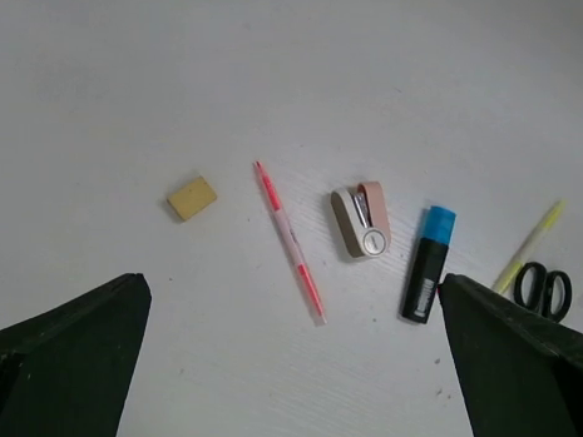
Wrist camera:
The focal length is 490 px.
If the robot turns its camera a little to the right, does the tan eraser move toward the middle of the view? No.
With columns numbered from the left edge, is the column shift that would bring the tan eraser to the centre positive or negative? Positive.
